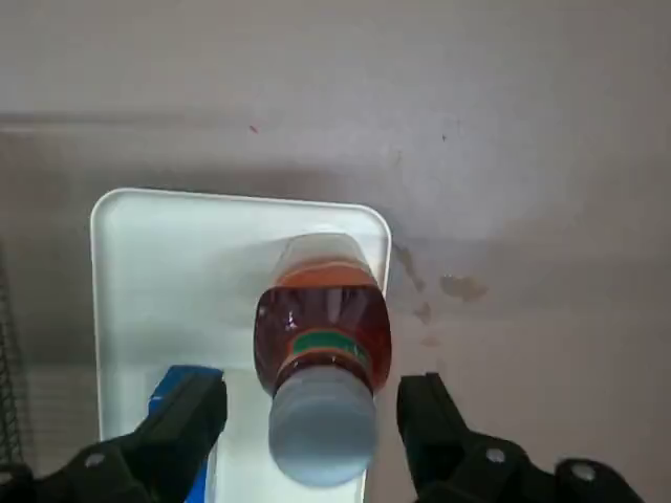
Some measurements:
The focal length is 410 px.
**Question:** Find the real distance, not the image one, between pixel (584, 62) and the bottle @ (323, 362). Give it in cm. No need to be exact. Tell me briefly.
**Answer:** About 36 centimeters, straight-line.

**Question:** Camera-wise, pixel (481, 77) or the bottle @ (323, 362), which is closer? Tell me briefly.
**Answer:** It's the bottle @ (323, 362).

**Question:** how far is pixel (520, 105) from pixel (387, 89) in real life
Give it in cm. No need to be exact. Tell me briefly.
**Answer:** Somewhere around 12 centimeters.

**Question:** Between pixel (481, 77) and pixel (493, 310), how far is it (cm)? No need to be exact. Tell me briefly.
**Answer:** Around 22 centimeters, point to point.

**Question:** Tell me the distance from the viewpoint to pixel (584, 62). Give it in cm. No need to be exact. Tell me briefly.
**Answer:** It's about 35 centimeters away.

**Question:** Let me know the depth of pixel (493, 310). Give it in cm. No need to be exact. Tell me briefly.
**Answer:** That's 40 centimeters.

**Question:** Could you estimate how far pixel (437, 52) is from the camera (cm)? No need to be exact. Tell me briefly.
**Answer:** Estimated at 35 centimeters.

**Question:** Estimate the distance that separates pixel (66, 222) and pixel (437, 52). Give it in cm. No need to be exact. Tell me briefly.
**Answer:** Approximately 36 centimeters.

